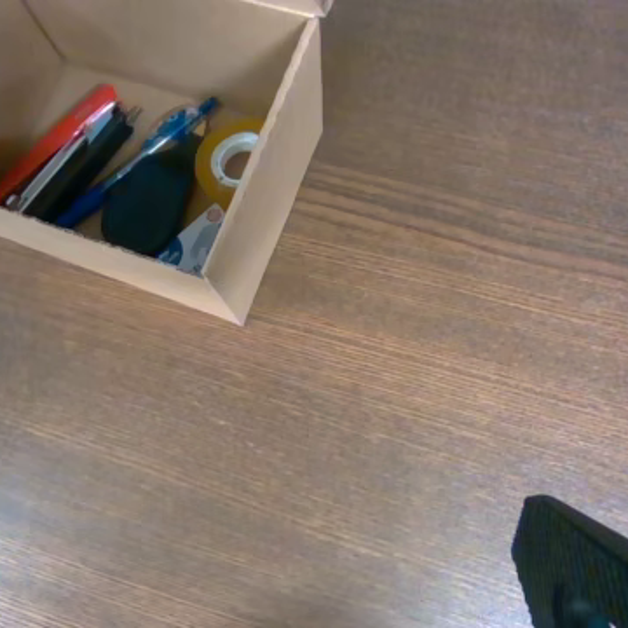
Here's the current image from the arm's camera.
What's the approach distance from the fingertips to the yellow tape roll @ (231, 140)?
281 millimeters
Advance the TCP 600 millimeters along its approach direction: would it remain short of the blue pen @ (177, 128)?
No
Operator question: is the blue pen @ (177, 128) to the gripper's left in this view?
Yes
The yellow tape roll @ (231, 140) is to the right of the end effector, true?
No
